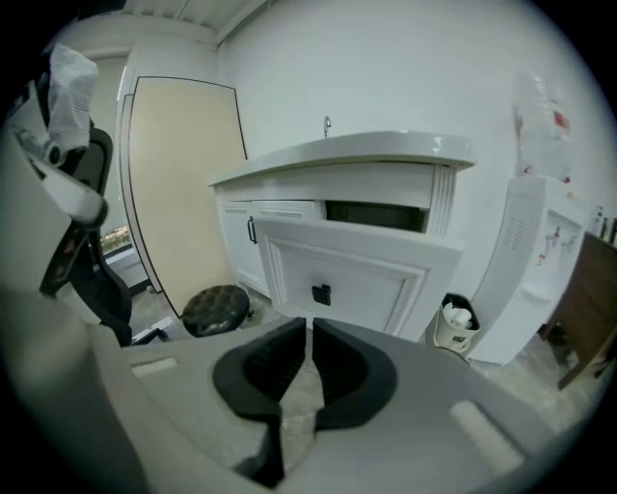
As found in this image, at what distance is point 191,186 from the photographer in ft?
2.513

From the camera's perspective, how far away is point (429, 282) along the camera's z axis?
0.121 meters

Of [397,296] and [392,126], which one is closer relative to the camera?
[397,296]

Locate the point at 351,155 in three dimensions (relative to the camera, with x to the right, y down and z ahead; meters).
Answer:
(0.083, -0.183, 0.262)

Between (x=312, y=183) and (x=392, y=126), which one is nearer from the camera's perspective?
(x=312, y=183)

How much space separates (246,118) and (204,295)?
1381mm

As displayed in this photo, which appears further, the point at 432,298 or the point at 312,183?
the point at 312,183

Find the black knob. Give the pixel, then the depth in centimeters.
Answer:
[321, 295], 20.4 centimeters

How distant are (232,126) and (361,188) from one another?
1331mm

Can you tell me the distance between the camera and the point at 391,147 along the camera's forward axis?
0.216 meters

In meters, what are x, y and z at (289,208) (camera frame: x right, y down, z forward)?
(-0.066, -0.118, 0.453)

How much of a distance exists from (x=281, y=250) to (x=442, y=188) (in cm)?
33.7

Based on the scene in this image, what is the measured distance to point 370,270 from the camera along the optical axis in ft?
0.507

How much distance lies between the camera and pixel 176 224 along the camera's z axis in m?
0.712

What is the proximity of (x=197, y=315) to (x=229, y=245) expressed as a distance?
415 mm

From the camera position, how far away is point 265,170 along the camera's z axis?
40.9cm

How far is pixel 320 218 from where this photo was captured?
1.397ft

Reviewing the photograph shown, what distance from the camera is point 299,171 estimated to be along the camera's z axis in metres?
0.387

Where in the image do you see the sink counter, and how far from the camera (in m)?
(366,149), 0.241 m

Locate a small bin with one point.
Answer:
(453, 324)

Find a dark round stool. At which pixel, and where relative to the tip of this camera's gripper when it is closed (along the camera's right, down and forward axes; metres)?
(214, 310), offset (-0.418, 0.233, 0.441)
